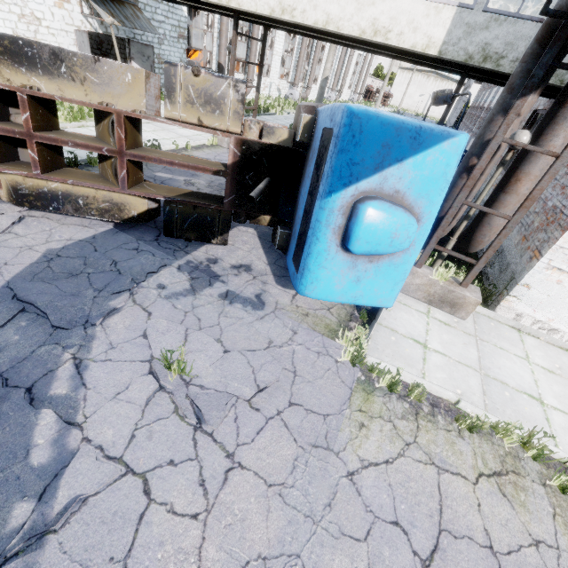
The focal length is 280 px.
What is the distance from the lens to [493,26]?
7145 millimetres

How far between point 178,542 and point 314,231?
150 inches

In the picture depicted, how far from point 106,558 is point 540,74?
25.4ft

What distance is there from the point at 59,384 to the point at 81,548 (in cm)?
172

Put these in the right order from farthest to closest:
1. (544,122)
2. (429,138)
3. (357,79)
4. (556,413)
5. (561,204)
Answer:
(357,79)
(561,204)
(544,122)
(556,413)
(429,138)

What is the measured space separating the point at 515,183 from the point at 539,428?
4402mm

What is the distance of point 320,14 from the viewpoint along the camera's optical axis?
8.50 meters

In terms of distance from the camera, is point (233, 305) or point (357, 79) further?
point (357, 79)

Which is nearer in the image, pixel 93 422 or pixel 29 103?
pixel 93 422

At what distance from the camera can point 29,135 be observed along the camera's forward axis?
4895 millimetres

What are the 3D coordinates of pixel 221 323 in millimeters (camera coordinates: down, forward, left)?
(646, 4648, 1024)

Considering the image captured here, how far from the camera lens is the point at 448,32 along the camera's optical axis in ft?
24.7

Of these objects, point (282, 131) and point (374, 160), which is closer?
point (374, 160)

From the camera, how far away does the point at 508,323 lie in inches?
252

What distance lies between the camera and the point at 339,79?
44.4m

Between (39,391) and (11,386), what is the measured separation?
1.01ft

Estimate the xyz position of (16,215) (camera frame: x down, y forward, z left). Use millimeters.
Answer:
(-1341, 5535, 5215)

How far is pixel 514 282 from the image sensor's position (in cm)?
627

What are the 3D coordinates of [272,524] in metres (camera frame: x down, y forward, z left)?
(2.37, 2.79, 0.12)

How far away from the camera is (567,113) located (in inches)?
189

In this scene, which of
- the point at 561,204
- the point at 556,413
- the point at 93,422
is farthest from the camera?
the point at 561,204

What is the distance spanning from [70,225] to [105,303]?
8.32 ft

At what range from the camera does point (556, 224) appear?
573 cm
